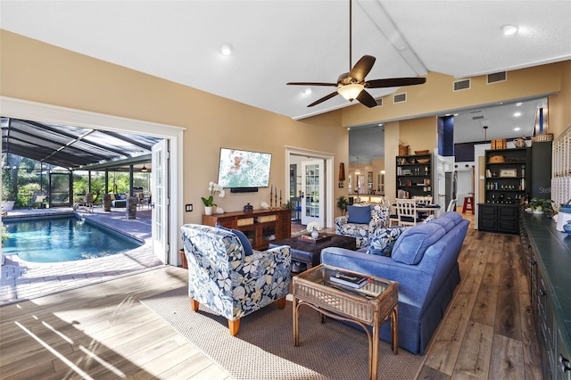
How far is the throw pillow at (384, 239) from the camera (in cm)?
253.5
